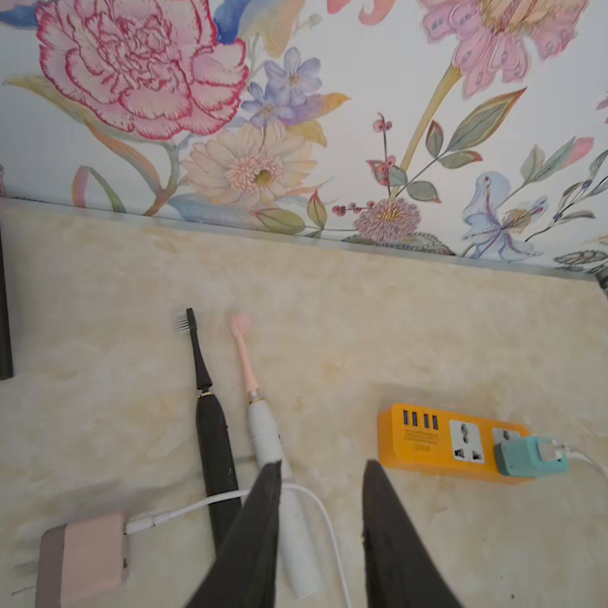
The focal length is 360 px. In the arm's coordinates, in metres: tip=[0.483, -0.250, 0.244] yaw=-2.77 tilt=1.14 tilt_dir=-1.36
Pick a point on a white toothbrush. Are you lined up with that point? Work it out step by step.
White toothbrush: at (298, 558)
Spot straight below the gripper: (226, 537)
Error right in the picture ~ 0.052 m
Error up in the picture ~ -0.012 m
Picture right, in the arm's axes = (cos(yaw), sin(yaw)) = (cos(-2.77), sin(-2.77)) = (-0.932, -0.363)
Picture up, in the arm's axes = (-sin(yaw), cos(yaw)) = (0.363, -0.932)
Move = error right * picture right + error up * picture up = 0.052 * (-0.932, -0.363) + (-0.012) * (0.363, -0.932) = (-0.053, -0.008) m
Target = tip + move = (0.483, -0.250) + (-0.053, -0.008) = (0.430, -0.258) m
Length of the move = sqrt((-0.053)**2 + (-0.008)**2) = 0.054 m
Lined up (within 0.02 m)? 0.054 >= 0.02, so no
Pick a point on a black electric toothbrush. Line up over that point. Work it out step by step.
Black electric toothbrush: at (213, 438)
Spot straight below the gripper: (226, 537)
Error right in the picture ~ -0.022 m
Error up in the picture ~ 0.060 m
Picture right, in the arm's axes = (cos(yaw), sin(yaw)) = (cos(-2.77), sin(-2.77)) = (-0.932, -0.363)
Picture up, in the arm's axes = (-sin(yaw), cos(yaw)) = (0.363, -0.932)
Move = error right * picture right + error up * picture up = -0.022 * (-0.932, -0.363) + 0.060 * (0.363, -0.932) = (0.042, -0.048) m
Target = tip + move = (0.483, -0.250) + (0.042, -0.048) = (0.525, -0.298) m
Length of the move = sqrt(0.042**2 + (-0.048)**2) = 0.064 m
Lined up before the move (within 0.02 m)? 0.064 >= 0.02, so no
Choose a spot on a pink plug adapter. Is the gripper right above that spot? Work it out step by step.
Pink plug adapter: at (82, 551)
Spot straight below the gripper: (226, 537)
Error right in the picture ~ -0.090 m
Error up in the picture ~ -0.009 m
Picture right, in the arm's axes = (cos(yaw), sin(yaw)) = (cos(-2.77), sin(-2.77)) = (-0.932, -0.363)
Picture up, in the arm's axes = (-sin(yaw), cos(yaw)) = (0.363, -0.932)
Move = error right * picture right + error up * picture up = -0.090 * (-0.932, -0.363) + (-0.009) * (0.363, -0.932) = (0.081, 0.041) m
Target = tip + move = (0.483, -0.250) + (0.081, 0.041) = (0.564, -0.209) m
Length of the move = sqrt(0.081**2 + 0.041**2) = 0.091 m
Lined up (within 0.02 m)? 0.091 >= 0.02, so no
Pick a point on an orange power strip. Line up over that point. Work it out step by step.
Orange power strip: at (429, 440)
Spot straight below the gripper: (226, 537)
Error right in the picture ~ 0.170 m
Error up in the picture ~ 0.071 m
Picture right, in the arm's axes = (cos(yaw), sin(yaw)) = (cos(-2.77), sin(-2.77)) = (-0.932, -0.363)
Picture up, in the arm's axes = (-sin(yaw), cos(yaw)) = (0.363, -0.932)
Move = error right * picture right + error up * picture up = 0.170 * (-0.932, -0.363) + 0.071 * (0.363, -0.932) = (-0.133, -0.128) m
Target = tip + move = (0.483, -0.250) + (-0.133, -0.128) = (0.350, -0.378) m
Length of the move = sqrt((-0.133)**2 + (-0.128)**2) = 0.185 m
Lined up before the move (within 0.02 m)? 0.185 >= 0.02, so no
